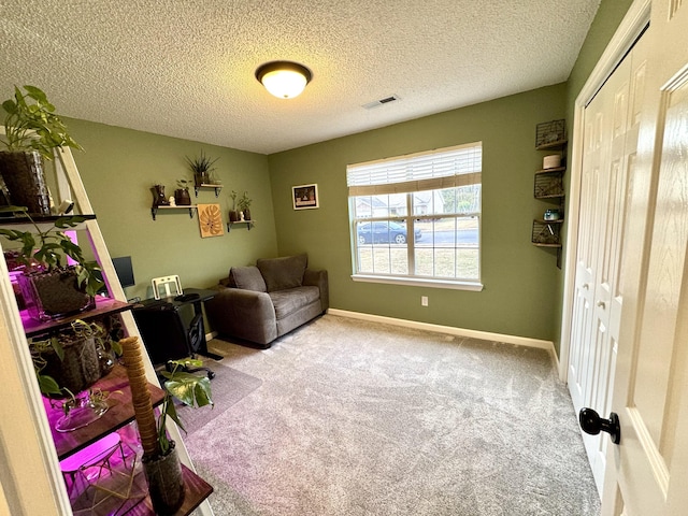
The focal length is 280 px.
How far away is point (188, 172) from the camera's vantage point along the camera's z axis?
334 cm

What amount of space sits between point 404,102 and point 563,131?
1.36m

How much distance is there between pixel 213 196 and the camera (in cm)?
361

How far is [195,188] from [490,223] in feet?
11.1

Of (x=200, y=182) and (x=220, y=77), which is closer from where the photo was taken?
(x=220, y=77)

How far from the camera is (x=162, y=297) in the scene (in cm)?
294

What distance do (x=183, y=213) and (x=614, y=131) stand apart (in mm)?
3751

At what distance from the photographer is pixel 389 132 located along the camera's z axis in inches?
130

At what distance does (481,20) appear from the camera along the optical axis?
1555mm

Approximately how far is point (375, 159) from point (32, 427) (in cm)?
345

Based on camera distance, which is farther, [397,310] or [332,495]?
[397,310]

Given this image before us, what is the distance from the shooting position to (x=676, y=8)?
1.60ft

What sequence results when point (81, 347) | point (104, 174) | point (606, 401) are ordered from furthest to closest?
point (104, 174)
point (606, 401)
point (81, 347)

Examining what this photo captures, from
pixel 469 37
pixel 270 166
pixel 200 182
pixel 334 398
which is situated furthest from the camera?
pixel 270 166

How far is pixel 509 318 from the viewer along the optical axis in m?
2.91

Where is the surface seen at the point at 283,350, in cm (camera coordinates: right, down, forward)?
(-67, 102, 307)

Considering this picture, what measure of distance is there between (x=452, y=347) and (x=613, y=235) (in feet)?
6.22

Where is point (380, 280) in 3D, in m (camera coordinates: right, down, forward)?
(0.47, 0.29, 3.63)

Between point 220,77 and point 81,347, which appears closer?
point 81,347

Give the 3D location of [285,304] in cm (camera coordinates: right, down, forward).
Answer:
(-70, 56, 334)

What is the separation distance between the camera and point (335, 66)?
1.92m

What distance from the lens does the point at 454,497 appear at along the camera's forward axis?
140cm

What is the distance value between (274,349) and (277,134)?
8.25 ft
